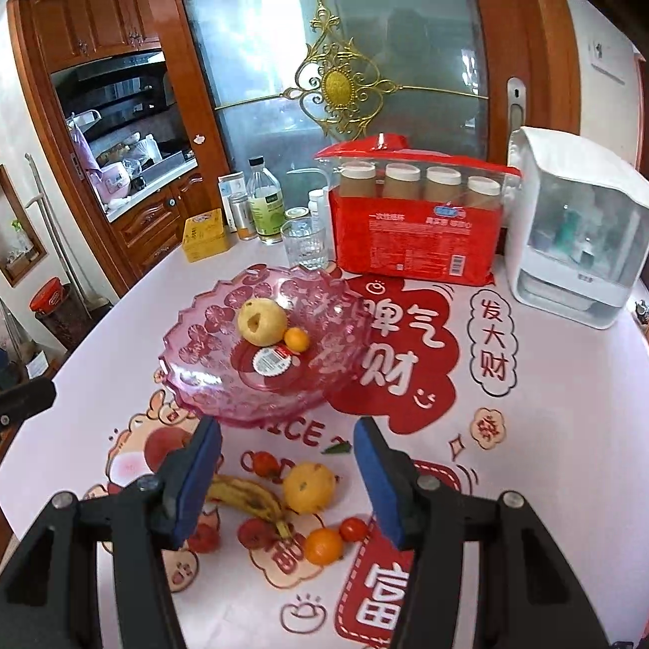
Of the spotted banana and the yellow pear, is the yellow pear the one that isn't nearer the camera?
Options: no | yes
yes
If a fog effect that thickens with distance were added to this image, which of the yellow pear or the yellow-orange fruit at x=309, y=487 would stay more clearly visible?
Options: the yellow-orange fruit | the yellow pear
the yellow-orange fruit
